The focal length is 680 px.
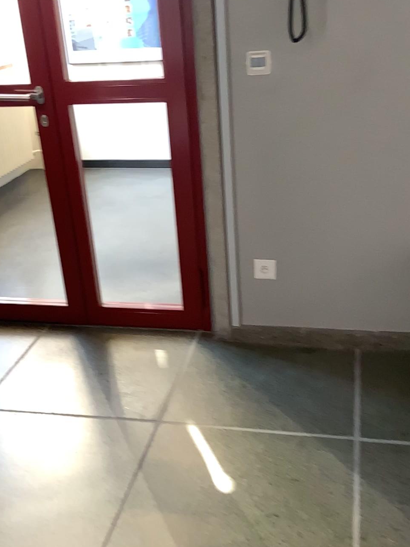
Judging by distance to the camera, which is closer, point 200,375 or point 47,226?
point 200,375

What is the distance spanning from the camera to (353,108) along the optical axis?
8.06 feet

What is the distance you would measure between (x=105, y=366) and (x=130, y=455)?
613mm

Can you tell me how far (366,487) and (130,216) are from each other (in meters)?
2.87

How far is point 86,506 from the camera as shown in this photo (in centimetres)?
207

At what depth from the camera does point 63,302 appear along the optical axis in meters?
3.22

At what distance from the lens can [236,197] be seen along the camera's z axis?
2.70 m

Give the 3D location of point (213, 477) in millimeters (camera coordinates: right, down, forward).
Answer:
(27, 652, 2156)

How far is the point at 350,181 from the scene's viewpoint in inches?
101

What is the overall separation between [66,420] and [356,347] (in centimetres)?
120

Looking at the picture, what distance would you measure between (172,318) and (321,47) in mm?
1289

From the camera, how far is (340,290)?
2757mm

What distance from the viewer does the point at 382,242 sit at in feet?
8.66

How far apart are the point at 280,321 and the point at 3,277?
1.63 m

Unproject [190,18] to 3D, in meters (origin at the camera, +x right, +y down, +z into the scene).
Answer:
(-0.05, -0.91, 2.44)

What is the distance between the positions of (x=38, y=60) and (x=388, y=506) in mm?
2042

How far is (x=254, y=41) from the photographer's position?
2436 millimetres

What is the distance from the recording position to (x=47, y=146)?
2828 mm

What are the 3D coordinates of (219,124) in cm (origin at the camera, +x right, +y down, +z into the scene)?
(6, -56, 257)
